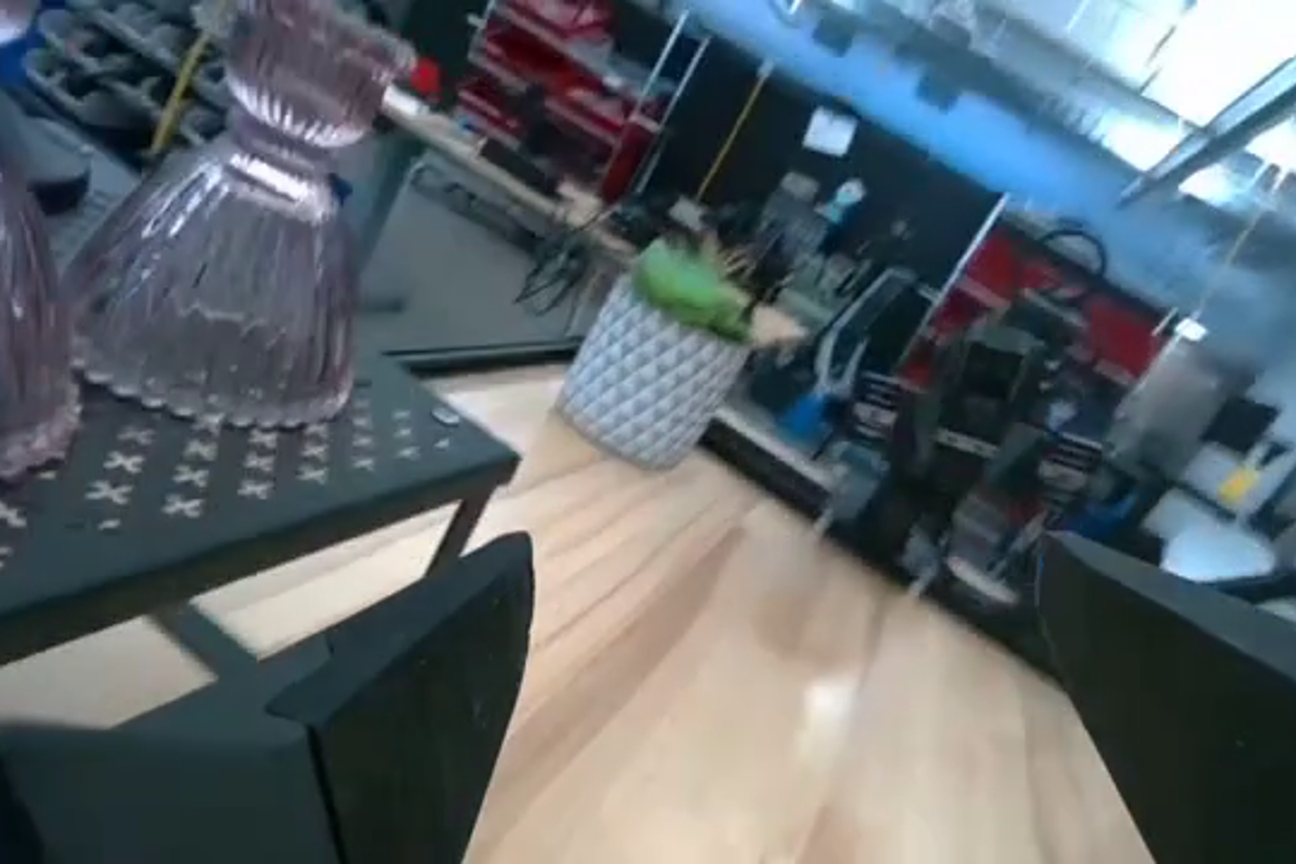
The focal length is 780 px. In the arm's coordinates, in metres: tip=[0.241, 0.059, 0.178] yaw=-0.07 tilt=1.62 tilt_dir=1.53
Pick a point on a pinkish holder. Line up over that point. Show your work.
Pinkish holder: at (236, 229)
Spot straight below the gripper: below the picture
Gap right in the picture ≈ -0.124 m
Gap up in the picture ≈ 0.075 m
Picture right, in the arm's axes = (cos(yaw), sin(yaw)) = (cos(-0.07), sin(-0.07)) = (0.998, -0.070)
Picture up, in the arm's axes = (-sin(yaw), cos(yaw)) = (0.070, 0.998)
Move = gap right × picture right + gap up × picture up = -0.124 × (0.998, -0.070) + 0.075 × (0.070, 0.998) = (-0.119, 0.084) m
Target = tip + move = (0.241, 0.059) + (-0.119, 0.084) = (0.122, 0.143) m
Length of the move = √((-0.119)² + 0.084²) = 0.146 m
Lined up already (within 0.02 m)? 0.146 ≥ 0.02, so no
